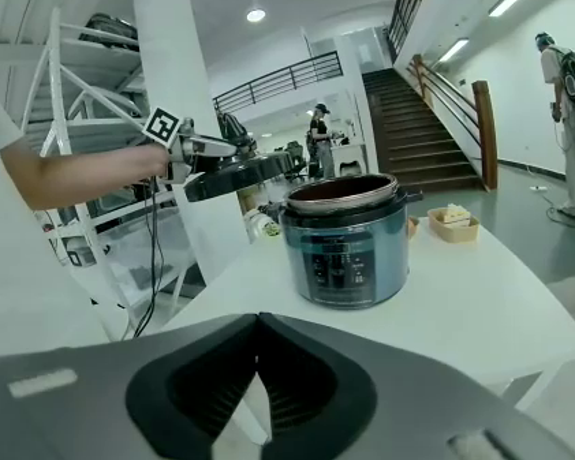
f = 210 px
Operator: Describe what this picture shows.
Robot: A wrist camera view of an electric cooker with its top off on a white table, with an arm holding a gripper device on the left and people and stairs in the background.
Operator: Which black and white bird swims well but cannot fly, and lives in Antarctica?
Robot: A penguin
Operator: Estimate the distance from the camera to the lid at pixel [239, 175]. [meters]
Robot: 0.333
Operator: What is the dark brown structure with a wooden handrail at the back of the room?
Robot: A staircase
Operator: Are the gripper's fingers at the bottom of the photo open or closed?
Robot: Closed
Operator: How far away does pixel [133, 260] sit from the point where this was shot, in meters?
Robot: 0.843
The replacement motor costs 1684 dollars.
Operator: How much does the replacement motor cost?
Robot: The replacement motor costs 1684 dollars.
